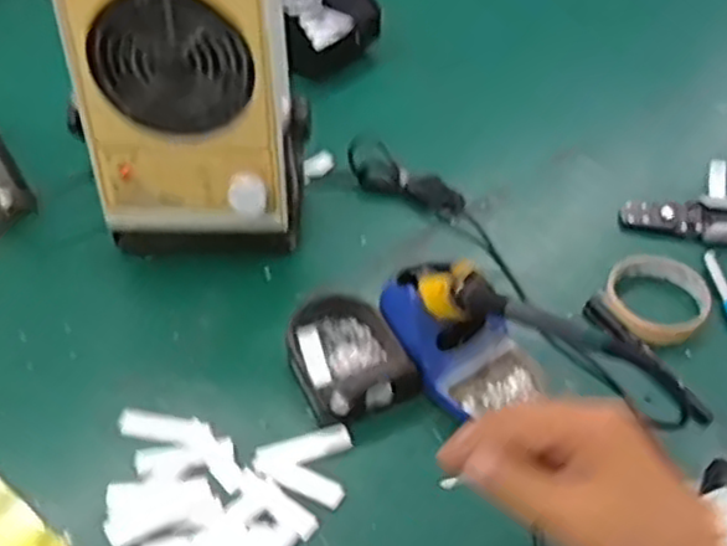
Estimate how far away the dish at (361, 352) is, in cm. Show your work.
Edges: (320, 296), (374, 411)
Physical size ≈ 9.6 cm
Size in the image = √((374 - 320)² + (411 - 296)²) = 127 px
Focal length ≈ 840 px
Distance = focal length × physical size / size in the image = 840 × 9.6 / 127 = 63.5 cm
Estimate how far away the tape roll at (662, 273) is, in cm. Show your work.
Edges: (602, 299), (712, 299)
Physical size ≈ 9.2 cm
Size in the image = 712 - 602 = 110 px
Distance = focal length × physical size / size in the image = 840 × 9.2 / 110 = 70.3 cm
